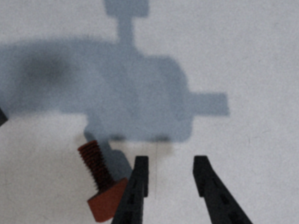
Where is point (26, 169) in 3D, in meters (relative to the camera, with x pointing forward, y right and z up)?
(0.147, -0.103, -0.048)

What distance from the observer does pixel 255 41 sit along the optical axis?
151mm

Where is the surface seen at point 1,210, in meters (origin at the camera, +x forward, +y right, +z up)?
(0.143, -0.121, -0.080)

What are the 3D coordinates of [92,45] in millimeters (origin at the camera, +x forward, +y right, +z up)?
(161, -54, 62)

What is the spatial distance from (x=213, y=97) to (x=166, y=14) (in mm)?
89

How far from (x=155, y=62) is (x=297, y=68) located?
0.12 meters

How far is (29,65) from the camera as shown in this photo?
0.16 metres

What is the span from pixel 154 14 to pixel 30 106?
0.465 ft

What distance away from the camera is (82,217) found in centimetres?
13.8

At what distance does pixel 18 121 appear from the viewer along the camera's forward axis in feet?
0.51

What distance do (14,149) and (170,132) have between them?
13.5 cm

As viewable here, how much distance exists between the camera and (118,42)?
0.523 feet

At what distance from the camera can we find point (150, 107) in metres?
0.15

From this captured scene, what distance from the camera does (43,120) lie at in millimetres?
152

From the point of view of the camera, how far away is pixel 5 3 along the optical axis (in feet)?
0.57

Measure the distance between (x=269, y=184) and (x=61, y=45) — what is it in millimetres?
214

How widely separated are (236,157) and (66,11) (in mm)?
207

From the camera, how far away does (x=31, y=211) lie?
141 millimetres
